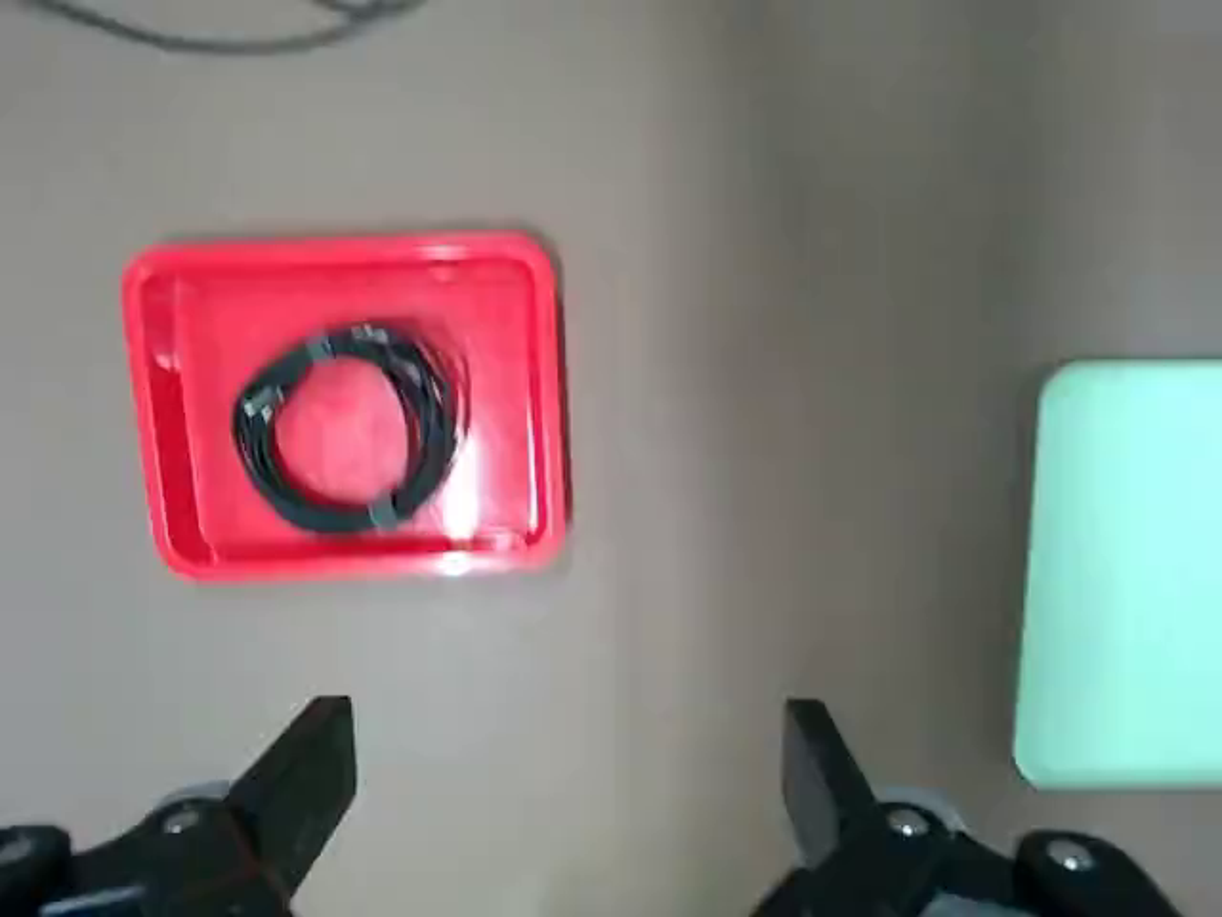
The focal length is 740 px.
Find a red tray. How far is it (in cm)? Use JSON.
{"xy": [535, 411], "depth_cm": 61.9}
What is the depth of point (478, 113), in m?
0.590
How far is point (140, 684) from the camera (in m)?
0.652
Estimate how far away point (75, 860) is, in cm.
9.7
